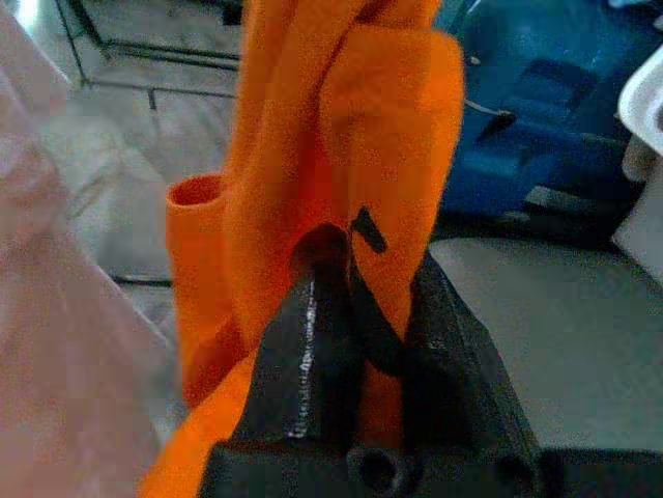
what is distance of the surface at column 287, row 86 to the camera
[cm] 6.9 centimeters
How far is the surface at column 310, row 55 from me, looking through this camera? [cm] 6.4 centimeters
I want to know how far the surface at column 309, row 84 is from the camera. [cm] 6.6 centimeters
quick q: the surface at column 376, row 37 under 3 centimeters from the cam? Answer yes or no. no
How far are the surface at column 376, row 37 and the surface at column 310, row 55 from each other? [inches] 0.5 inches
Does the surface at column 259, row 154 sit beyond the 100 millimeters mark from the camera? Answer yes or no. no
